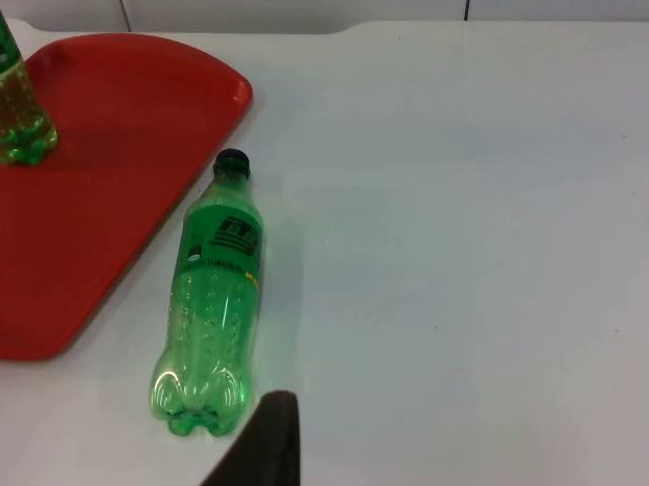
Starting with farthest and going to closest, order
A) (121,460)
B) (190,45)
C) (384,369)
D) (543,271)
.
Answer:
1. (190,45)
2. (543,271)
3. (384,369)
4. (121,460)

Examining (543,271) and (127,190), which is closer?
(543,271)

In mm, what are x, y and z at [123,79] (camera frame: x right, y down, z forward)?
(-213, -173, 682)

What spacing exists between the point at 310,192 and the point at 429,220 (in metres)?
0.107

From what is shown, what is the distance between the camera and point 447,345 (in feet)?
1.476

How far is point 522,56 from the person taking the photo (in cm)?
68.1

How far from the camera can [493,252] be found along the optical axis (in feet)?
1.657

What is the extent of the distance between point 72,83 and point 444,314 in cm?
46.9

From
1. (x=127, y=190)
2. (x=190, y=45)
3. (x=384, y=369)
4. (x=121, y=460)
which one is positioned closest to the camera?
(x=121, y=460)

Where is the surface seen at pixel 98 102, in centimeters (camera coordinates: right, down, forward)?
(-23.1, -14.4, 65.8)

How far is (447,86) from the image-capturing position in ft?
2.140

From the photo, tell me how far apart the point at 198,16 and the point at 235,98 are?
0.175m

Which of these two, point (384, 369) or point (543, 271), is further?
point (543, 271)

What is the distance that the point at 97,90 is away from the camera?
2.198ft

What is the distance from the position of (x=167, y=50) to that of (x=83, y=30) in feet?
0.602

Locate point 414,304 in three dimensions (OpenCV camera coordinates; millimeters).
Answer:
(68, 47, 474)

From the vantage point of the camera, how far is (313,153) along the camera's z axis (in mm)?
594

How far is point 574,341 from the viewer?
0.448 metres

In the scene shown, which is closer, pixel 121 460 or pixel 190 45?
pixel 121 460

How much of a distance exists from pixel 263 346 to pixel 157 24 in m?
0.483

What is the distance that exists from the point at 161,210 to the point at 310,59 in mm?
258

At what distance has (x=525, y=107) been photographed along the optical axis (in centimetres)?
62.4

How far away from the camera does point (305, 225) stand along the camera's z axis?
1.751 ft
